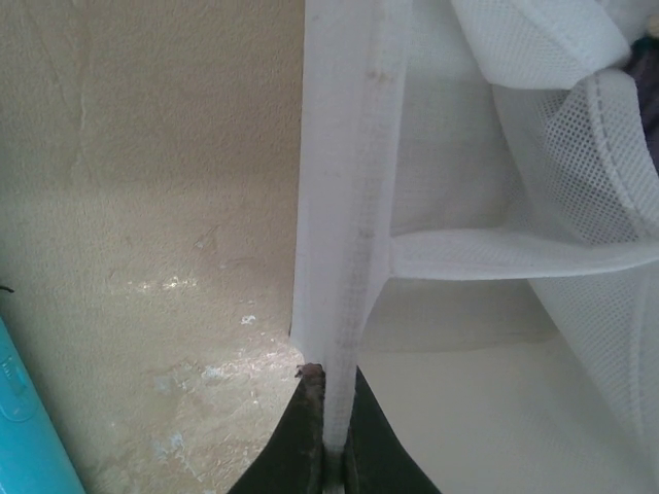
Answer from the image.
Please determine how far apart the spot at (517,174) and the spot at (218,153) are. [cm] 12.1cm
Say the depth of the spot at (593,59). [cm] 12.0cm
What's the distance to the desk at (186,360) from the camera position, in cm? 16.2cm
